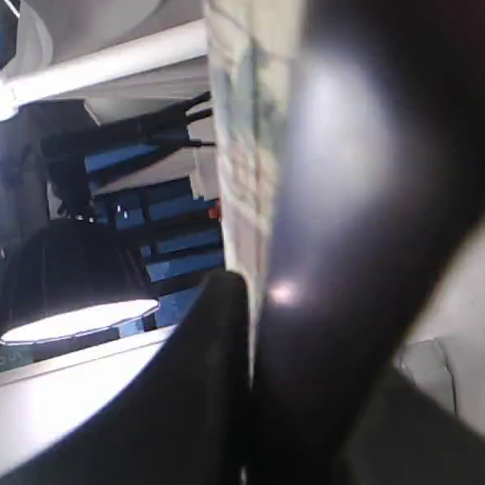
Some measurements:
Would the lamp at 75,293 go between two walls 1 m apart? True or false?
True
